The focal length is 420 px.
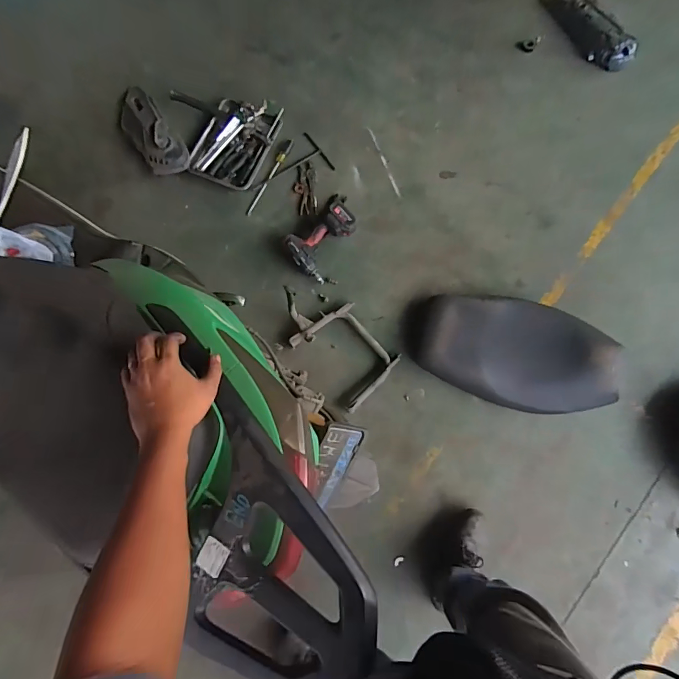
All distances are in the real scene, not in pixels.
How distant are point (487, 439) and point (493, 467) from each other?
0.08 meters

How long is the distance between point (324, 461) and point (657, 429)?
3.692 ft

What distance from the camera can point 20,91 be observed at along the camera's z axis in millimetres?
1675

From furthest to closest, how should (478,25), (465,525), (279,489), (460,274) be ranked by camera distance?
1. (478,25)
2. (460,274)
3. (465,525)
4. (279,489)

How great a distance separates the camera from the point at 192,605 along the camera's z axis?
0.51 meters

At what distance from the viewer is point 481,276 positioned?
1.47m

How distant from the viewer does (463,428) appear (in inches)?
51.80

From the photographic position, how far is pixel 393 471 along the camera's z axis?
126.6 centimetres

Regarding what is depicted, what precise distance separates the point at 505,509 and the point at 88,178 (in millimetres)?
1805

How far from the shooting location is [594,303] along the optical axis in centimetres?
139.7

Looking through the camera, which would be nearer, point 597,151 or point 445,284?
point 445,284

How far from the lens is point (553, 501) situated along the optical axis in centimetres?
126.5

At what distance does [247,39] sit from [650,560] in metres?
2.22

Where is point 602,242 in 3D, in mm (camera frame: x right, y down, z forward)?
(915, -337, 1453)

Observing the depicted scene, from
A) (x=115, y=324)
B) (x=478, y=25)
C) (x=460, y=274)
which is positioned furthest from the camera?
(x=478, y=25)

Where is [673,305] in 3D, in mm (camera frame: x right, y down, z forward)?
(1096, -111, 1371)

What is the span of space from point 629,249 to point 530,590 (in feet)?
3.69

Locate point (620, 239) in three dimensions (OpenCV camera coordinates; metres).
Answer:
(0.964, -0.343, 1.431)

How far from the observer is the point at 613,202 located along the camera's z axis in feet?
5.07

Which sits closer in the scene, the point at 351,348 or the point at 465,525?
the point at 465,525

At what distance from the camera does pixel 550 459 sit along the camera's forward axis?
4.214ft

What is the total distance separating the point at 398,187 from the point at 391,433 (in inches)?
34.55
